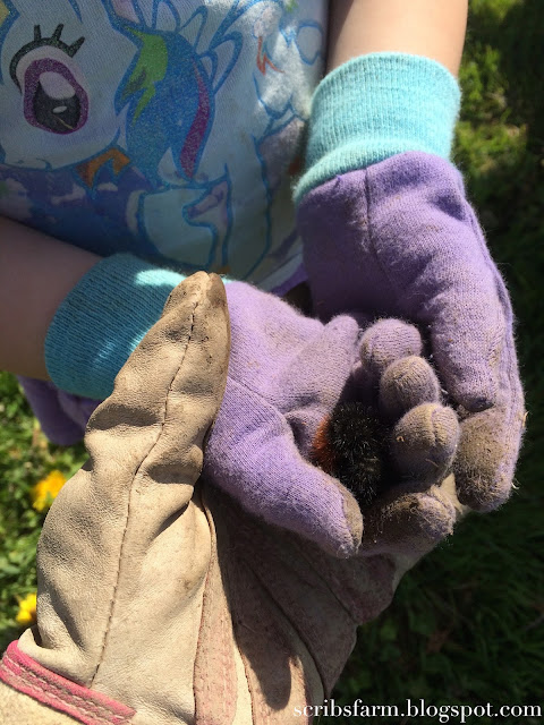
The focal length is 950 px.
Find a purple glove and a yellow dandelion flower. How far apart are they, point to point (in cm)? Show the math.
Purple glove: pixel (431, 288), depth ~ 32.8 cm
Yellow dandelion flower: pixel (47, 489), depth ~ 56.4 cm
Gap in the image plane ~ 21.5 cm
Depth gap = 56.4 - 32.8 = 23.6 cm
Distance = sqrt(gap in the image plane**2 + depth gap**2) = sqrt(21.5**2 + 23.6**2) = 31.9 cm
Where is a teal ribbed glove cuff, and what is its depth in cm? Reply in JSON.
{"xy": [379, 114], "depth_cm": 35.7}
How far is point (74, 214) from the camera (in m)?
0.365
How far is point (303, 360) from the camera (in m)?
0.327
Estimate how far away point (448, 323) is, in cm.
31.9
